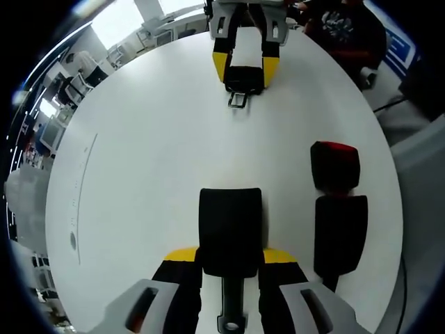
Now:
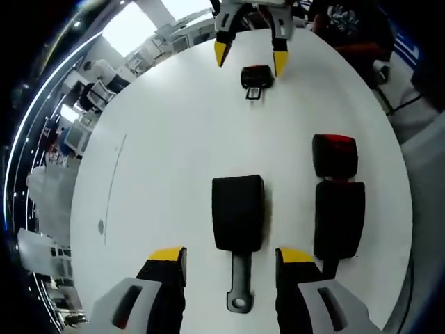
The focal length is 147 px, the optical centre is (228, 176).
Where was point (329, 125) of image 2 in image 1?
[323, 133]
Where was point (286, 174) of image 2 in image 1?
[280, 186]
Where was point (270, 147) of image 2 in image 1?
[261, 155]
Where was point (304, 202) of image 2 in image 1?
[300, 217]
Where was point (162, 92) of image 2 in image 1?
[138, 88]
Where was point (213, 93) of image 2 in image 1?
[195, 91]
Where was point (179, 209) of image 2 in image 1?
[155, 225]
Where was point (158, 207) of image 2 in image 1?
[130, 222]
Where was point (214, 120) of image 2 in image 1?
[195, 120]
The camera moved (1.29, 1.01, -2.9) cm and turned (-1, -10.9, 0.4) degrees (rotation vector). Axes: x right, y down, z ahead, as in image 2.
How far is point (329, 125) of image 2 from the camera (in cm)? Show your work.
Same point in image 1: (323, 133)
Lens distortion: too large to triangulate
Depth ≈ 16.1 cm
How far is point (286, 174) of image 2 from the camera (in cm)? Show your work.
Same point in image 1: (280, 186)
Lens distortion: small
With the camera's turn undone = (280, 186) rotated by (1, 10.9, -0.4) degrees = (314, 184)
Parallax in x = 314 - 286 = 28 px
Pixels from centre = 314 - 228 = 86 px
Depth = (focal length × move right - pixels from centre × move ahead) / parallax = (147 × 1.29 - 86 × (-2.9)) / 28 = (189.63 - (-249.4)) / 28 = 439.03 / 28 = 15.7 cm
